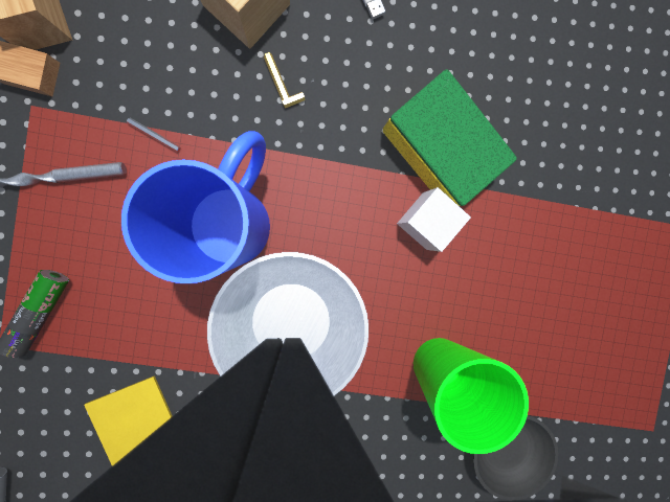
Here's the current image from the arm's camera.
the cube at column 433, row 220 camera range: 279mm
the mug at column 197, row 215 camera range: 296mm
range the hex key at column 281, row 84 to the cube at column 433, row 220: 171mm
